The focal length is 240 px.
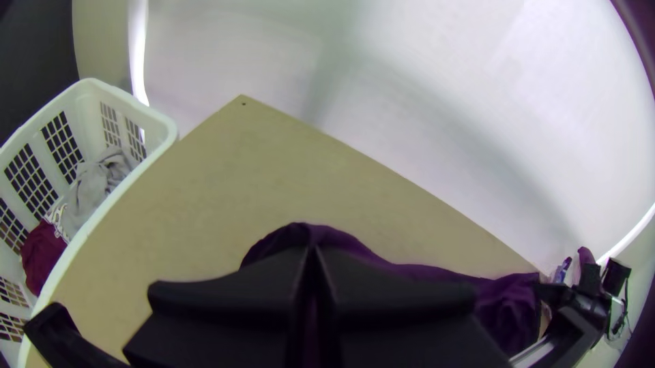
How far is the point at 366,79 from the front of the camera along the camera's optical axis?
1.317 feet

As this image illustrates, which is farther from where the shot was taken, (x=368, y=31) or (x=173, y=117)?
(x=173, y=117)

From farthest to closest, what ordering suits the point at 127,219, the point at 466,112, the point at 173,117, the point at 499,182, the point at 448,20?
the point at 173,117 > the point at 499,182 > the point at 466,112 > the point at 448,20 > the point at 127,219

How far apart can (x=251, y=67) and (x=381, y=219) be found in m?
0.398

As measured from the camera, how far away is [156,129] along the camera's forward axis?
334 millimetres

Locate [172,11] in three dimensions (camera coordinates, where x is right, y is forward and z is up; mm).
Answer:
(-325, 362, 418)

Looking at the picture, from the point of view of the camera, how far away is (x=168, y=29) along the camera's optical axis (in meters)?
0.401

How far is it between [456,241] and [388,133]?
10.02 inches

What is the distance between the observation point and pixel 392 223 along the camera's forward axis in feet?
1.087

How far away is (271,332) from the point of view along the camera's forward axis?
39 millimetres

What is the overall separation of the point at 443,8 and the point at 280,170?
15.02 inches

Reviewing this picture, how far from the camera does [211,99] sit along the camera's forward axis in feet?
1.726

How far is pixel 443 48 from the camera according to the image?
1.002 feet

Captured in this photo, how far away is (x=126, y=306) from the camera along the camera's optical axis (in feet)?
0.518

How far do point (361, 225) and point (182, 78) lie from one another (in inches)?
22.06

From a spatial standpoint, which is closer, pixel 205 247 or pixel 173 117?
pixel 205 247

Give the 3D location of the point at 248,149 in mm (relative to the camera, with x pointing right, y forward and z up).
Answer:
(-91, 332, 57)

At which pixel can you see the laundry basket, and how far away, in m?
[164,129], 0.327 m
